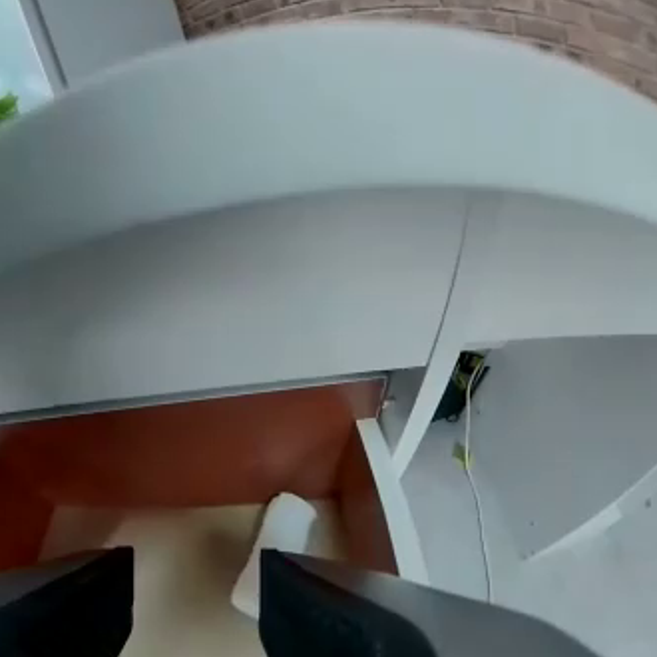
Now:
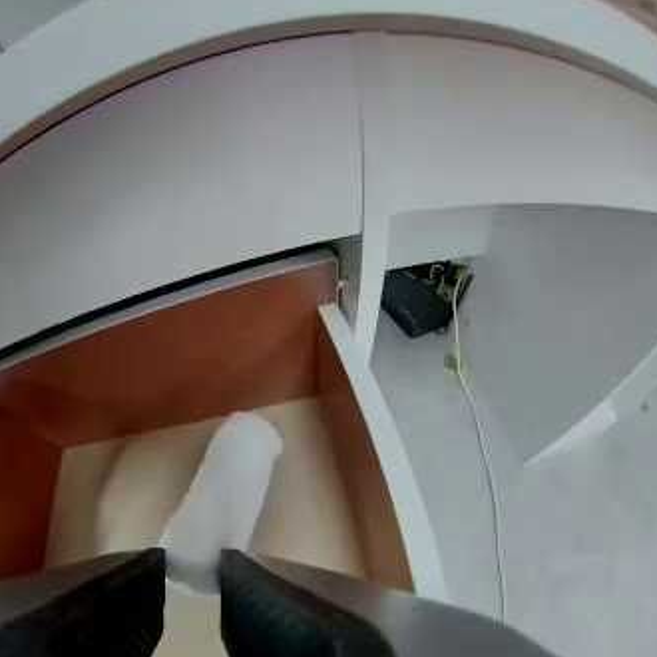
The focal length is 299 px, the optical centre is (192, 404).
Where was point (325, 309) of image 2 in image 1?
[363, 423]
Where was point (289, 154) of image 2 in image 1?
[377, 277]
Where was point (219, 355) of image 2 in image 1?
[243, 450]
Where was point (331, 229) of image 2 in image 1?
[397, 359]
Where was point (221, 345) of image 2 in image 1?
[247, 442]
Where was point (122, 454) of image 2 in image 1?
[122, 523]
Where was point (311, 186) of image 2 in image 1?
[390, 314]
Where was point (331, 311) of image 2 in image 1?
[369, 425]
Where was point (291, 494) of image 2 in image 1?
hidden
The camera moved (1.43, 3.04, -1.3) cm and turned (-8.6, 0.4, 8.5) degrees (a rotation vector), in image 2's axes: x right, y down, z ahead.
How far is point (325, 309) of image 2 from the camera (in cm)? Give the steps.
In image 1: (363, 423)
Lens distortion: too large to triangulate
Depth ≈ 17.0 cm
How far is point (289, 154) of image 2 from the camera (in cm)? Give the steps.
In image 1: (377, 277)
Lens distortion: too large to triangulate
Depth ≈ 8.5 cm
